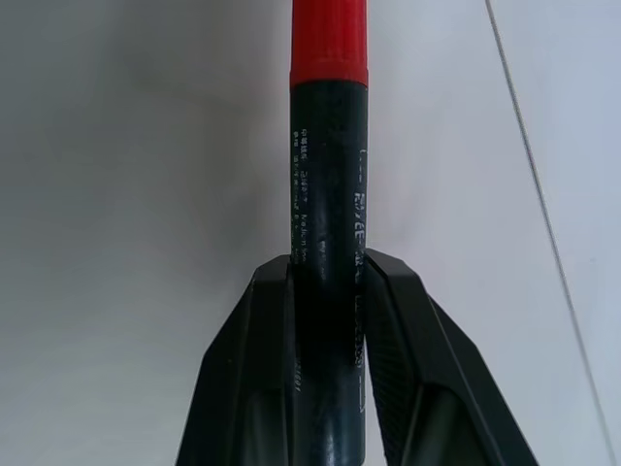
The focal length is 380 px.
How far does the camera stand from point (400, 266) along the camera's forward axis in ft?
0.271

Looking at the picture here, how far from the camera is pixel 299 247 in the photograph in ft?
0.284

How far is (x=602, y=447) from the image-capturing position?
0.226 meters

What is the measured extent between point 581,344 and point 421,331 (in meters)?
0.206

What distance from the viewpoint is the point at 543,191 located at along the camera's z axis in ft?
0.631

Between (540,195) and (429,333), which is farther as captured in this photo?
(540,195)

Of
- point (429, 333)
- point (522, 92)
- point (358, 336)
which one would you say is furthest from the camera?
point (522, 92)

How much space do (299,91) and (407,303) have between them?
0.049 m

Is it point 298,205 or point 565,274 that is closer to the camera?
point 298,205

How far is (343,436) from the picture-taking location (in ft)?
0.291

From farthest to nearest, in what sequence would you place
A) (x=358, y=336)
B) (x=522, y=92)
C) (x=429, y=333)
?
1. (x=522, y=92)
2. (x=358, y=336)
3. (x=429, y=333)

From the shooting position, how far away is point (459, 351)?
63 millimetres

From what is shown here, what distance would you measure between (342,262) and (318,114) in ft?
0.105

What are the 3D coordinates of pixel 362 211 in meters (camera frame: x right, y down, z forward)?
(0.013, -0.005, 0.086)

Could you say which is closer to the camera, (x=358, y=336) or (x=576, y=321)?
(x=358, y=336)

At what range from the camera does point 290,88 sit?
86 mm

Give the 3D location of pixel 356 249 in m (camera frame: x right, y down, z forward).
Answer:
(0.012, 0.004, 0.085)

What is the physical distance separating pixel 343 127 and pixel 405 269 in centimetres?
3.3

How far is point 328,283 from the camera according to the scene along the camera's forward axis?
0.276 ft

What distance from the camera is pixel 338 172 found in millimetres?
82

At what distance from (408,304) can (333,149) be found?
35 mm

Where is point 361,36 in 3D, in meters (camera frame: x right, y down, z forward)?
(0.012, -0.043, 0.083)

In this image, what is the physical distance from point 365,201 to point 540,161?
0.481 ft
